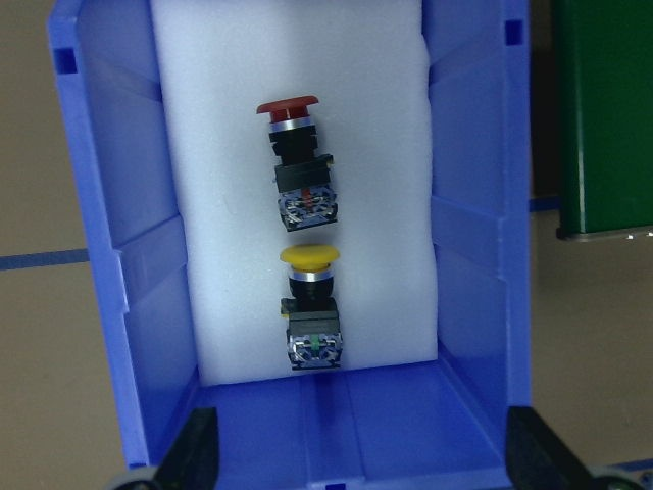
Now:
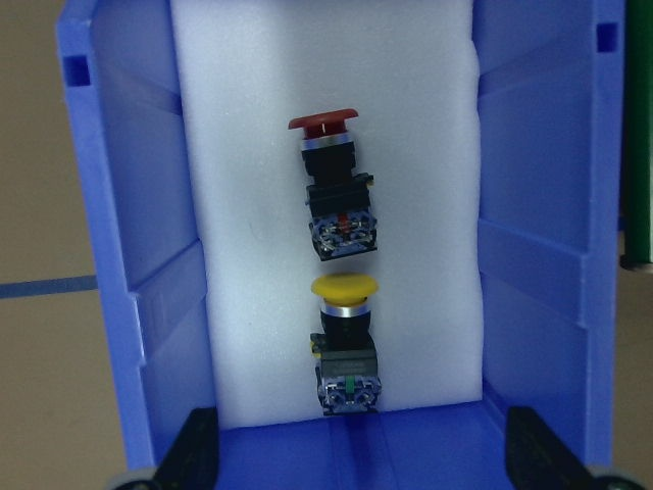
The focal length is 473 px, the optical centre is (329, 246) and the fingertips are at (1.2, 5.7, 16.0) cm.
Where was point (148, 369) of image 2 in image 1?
[131, 315]
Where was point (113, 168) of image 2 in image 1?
[98, 144]
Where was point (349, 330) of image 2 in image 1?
[314, 293]
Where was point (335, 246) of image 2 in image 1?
[299, 218]
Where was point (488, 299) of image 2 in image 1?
[440, 268]
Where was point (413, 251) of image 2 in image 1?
[373, 224]
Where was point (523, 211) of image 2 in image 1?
[462, 186]
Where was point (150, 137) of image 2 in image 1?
[132, 119]
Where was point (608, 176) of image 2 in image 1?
[519, 151]
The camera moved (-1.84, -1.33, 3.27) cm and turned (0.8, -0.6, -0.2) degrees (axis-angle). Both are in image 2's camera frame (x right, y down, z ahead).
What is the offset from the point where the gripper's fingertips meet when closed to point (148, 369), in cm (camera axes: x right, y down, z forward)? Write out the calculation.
Same point in image 1: (131, 315)
Lens distortion: small
Without the rotation = (131, 315) rotated by (-0.8, 0.6, 0.2) degrees = (136, 321)
Disparity in y = 321 − 369 = -48 px
Pixels from centre = 321 − 246 = 75 px
Depth = (focal length × move down − pixels from centre × move ahead) / disparity = (473 × (-1.33) − 75 × 3.27) / (-48) = (-629.09 − 245.25) / (-48) = -874.34 / (-48) = 18.2 cm
Right of the camera = (x − centre x) × depth / focal length = (148 − 329) × 18.2 / 473 = -7.0 cm
Down from the camera = (y − centre y) × depth / focal length = (369 − 246) × 18.2 / 473 = 4.7 cm
From the fingertips = (right, down, depth) − fingertips = (-7.0, 4.7, 18.2) − (1.2, 5.7, 16.0) = (-8.2, -1.0, 2.2) cm
Is that point where the fingertips would close? no
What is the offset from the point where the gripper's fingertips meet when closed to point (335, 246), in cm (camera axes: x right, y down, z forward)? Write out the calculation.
Same point in image 1: (299, 218)
Lens distortion: small
Without the rotation = (299, 218) rotated by (-0.8, 0.6, 0.2) degrees = (304, 225)
Disparity in x = 304 − 335 = -31 px
Pixels from centre = 304 − 329 = -25 px
Depth = (focal length × move right − pixels from centre × move ahead) / disparity = (473 × (-1.84) − (-25) × 3.27) / (-31) = (-870.32 − (-81.75)) / (-31) = -788.57 / (-31) = 25.4 cm
Right of the camera = (x − centre x) × depth / focal length = (335 − 329) × 25.4 / 473 = 0.3 cm
Down from the camera = (y − centre y) × depth / focal length = (246 − 246) × 25.4 / 473 = 0.0 cm
From the fingertips = (right, down, depth) − fingertips = (0.3, 0.0, 25.4) − (1.2, 5.7, 16.0) = (-0.9, -5.7, 9.4) cm
Is that point where the fingertips would close? no
